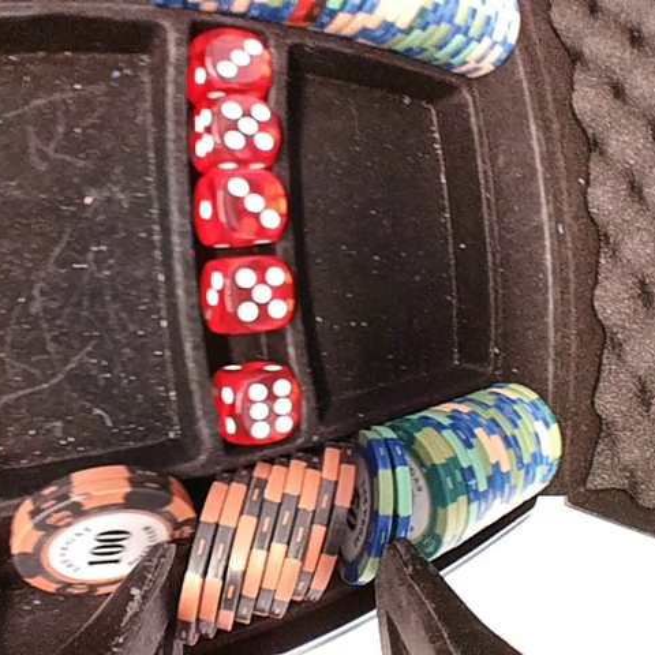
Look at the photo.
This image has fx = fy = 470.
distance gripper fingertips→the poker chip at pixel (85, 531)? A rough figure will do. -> 4 centimeters
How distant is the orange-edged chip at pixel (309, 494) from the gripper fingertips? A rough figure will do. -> 2 centimeters
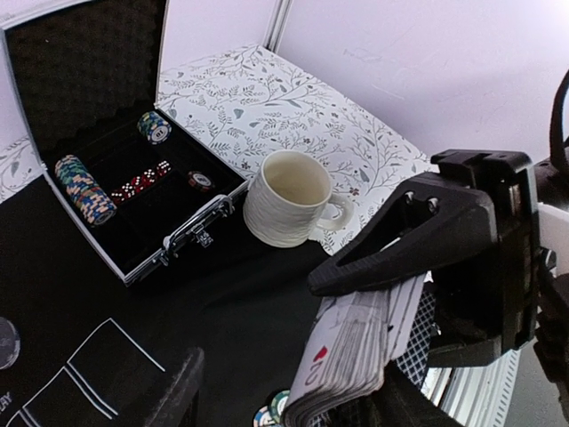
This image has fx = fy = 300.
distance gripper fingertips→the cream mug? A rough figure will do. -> 24 centimeters
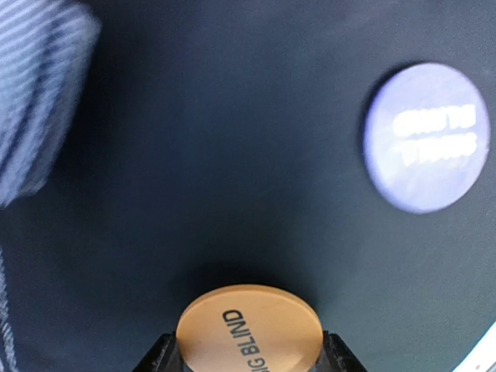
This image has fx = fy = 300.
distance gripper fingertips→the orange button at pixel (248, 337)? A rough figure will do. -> 1 centimeter
